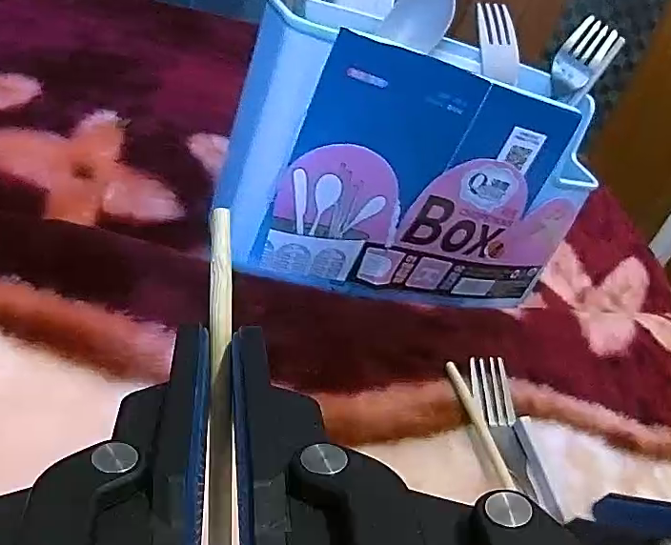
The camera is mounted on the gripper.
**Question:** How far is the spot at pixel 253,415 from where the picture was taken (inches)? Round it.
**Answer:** 4

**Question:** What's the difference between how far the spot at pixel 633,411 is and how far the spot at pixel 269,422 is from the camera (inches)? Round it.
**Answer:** 8

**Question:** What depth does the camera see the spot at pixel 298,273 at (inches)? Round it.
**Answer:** 10

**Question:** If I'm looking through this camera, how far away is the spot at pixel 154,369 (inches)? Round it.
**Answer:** 8

